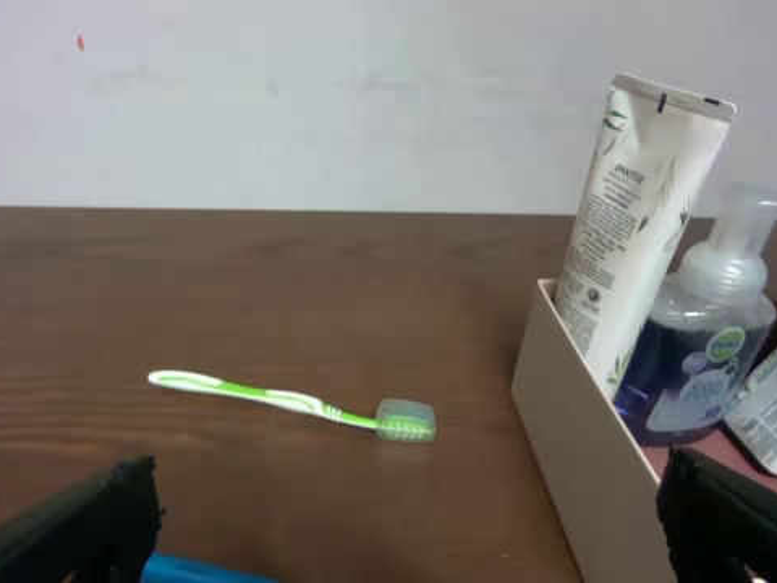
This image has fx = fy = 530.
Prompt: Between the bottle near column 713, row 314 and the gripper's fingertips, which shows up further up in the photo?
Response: the bottle near column 713, row 314

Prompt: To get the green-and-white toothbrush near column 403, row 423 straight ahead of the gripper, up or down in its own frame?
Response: down

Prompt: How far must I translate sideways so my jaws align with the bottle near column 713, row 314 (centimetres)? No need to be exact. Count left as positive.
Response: -17

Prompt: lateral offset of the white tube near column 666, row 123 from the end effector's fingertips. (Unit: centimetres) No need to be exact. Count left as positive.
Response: -12

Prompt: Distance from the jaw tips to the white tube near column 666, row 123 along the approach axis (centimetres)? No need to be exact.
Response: 18

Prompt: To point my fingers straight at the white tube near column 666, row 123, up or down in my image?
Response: up

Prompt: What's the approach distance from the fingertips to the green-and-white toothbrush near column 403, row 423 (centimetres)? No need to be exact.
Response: 18

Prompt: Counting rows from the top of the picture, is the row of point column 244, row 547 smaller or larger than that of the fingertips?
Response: larger

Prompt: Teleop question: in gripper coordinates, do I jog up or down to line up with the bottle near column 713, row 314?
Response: down

